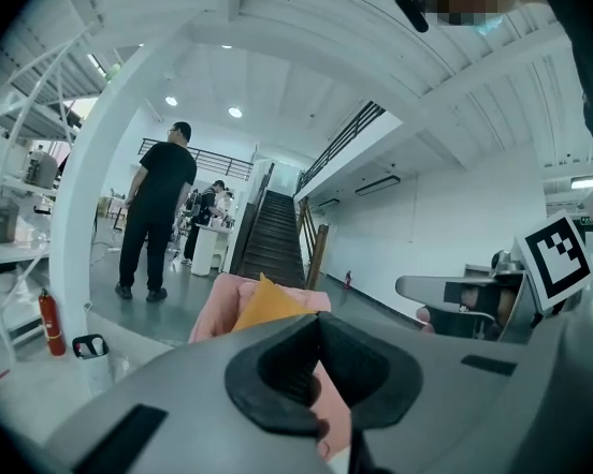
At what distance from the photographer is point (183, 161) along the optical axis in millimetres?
1190

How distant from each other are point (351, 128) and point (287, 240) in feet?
9.79

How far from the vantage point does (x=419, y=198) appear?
2.35 metres

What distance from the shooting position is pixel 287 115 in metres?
4.95

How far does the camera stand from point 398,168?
2.55 m

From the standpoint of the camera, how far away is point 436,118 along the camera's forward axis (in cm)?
113.5

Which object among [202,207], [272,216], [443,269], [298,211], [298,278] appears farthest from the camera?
[298,211]

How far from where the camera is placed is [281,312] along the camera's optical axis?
27.14 inches

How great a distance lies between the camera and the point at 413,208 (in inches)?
96.87

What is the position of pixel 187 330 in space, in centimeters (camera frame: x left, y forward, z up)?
(85.2, 104.8, -71.4)

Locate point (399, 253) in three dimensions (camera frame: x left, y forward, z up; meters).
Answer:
(-1.860, 2.610, -0.309)

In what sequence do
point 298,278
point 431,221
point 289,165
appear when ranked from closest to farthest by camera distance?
1. point 431,221
2. point 298,278
3. point 289,165

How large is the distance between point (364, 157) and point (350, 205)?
7.751 feet

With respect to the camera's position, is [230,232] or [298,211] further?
[298,211]

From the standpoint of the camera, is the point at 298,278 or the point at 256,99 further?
the point at 256,99

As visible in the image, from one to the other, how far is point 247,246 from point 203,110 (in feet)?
18.87

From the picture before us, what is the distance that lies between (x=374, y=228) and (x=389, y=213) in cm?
50.5

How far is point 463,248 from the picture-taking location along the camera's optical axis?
1.50 meters

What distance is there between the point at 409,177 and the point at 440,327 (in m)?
3.47

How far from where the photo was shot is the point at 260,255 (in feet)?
10.73

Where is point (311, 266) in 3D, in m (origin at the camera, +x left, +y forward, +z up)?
(-0.260, 2.928, -0.542)

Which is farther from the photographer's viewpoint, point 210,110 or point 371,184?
point 210,110

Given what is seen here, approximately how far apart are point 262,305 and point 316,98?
18.294 feet
